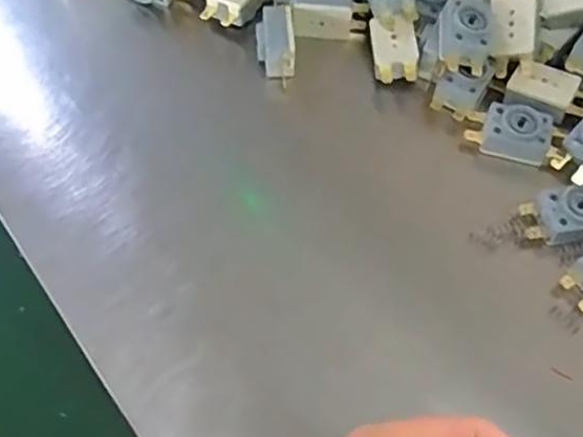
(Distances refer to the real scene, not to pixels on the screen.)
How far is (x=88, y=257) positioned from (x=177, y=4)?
18.8cm

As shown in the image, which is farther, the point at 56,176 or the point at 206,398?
the point at 56,176

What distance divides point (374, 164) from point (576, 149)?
116 millimetres

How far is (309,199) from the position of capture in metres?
0.38

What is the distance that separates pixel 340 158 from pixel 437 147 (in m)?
0.06

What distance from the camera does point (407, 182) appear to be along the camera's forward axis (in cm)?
39.5

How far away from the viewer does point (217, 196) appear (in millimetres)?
382

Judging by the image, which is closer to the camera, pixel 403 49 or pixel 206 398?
pixel 206 398

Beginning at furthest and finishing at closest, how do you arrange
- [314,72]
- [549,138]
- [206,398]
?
[314,72] > [549,138] > [206,398]

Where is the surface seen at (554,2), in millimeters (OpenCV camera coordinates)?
(160, -131, 399)

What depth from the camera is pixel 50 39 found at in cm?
44.5

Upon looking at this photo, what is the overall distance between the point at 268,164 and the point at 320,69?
83mm

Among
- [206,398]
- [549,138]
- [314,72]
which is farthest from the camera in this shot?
[314,72]

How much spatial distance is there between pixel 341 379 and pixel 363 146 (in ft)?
0.46

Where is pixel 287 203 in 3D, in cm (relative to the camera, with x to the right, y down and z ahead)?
(-0.2, -0.8, 38.0)

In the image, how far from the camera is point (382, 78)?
0.41 m

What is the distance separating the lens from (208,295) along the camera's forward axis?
35.6cm

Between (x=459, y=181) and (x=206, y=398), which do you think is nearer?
(x=206, y=398)

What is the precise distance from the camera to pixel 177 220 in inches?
14.73

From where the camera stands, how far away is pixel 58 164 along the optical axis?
39.4 cm

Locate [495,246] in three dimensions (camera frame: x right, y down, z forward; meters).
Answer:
(0.113, 0.016, 0.372)

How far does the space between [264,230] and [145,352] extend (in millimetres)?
88

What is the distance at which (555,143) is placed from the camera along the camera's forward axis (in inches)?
15.46
